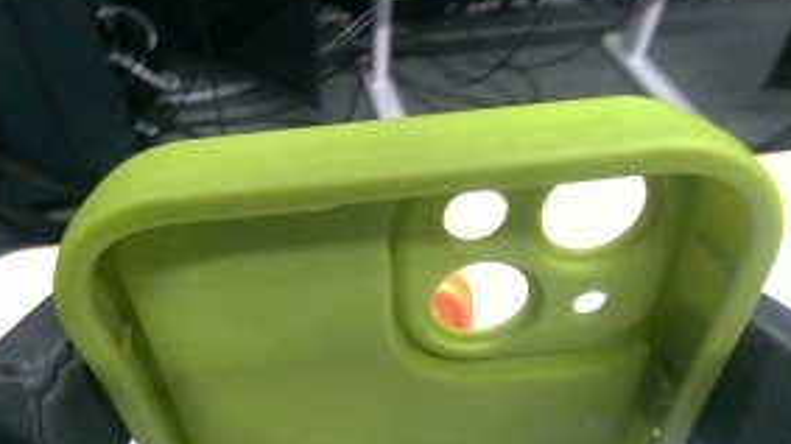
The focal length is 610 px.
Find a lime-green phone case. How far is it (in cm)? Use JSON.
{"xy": [353, 417], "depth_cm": 8.6}
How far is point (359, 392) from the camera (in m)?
0.083
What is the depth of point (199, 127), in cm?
155.0
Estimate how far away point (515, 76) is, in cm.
171.5
